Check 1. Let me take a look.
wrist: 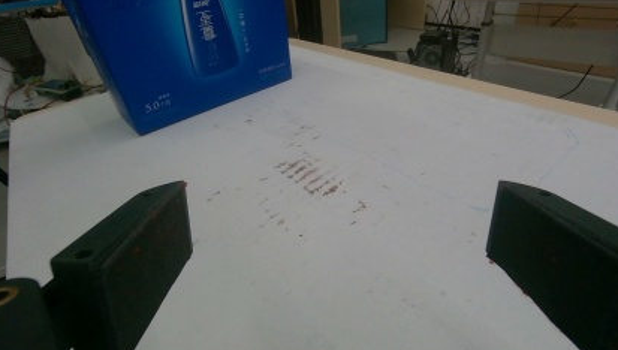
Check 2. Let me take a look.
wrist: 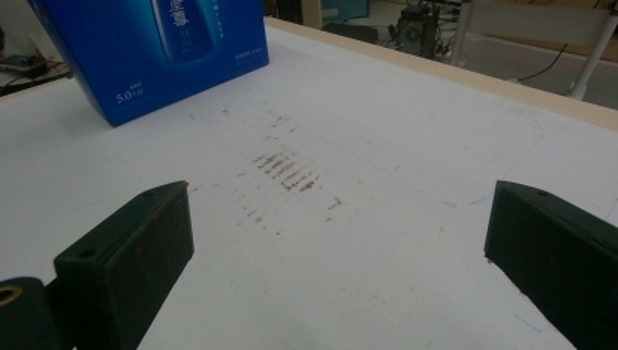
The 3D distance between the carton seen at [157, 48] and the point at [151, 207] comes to 433 mm.
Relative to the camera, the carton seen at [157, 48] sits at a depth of 436 mm.
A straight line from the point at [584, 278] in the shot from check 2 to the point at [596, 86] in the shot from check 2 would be 2177 mm long.
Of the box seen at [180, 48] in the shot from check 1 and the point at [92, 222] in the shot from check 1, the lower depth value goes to the point at [92, 222] in the shot from check 1.
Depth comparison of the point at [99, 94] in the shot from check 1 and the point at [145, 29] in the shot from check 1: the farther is the point at [99, 94] in the shot from check 1.
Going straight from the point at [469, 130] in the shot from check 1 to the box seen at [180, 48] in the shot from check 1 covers 388 mm.
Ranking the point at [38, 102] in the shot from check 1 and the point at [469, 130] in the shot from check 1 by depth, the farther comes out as the point at [38, 102] in the shot from check 1.
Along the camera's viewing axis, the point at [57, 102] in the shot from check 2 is 536 mm out.
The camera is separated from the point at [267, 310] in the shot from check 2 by 237 mm.
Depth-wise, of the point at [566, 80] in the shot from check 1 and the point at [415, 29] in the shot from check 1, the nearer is the point at [566, 80] in the shot from check 1.
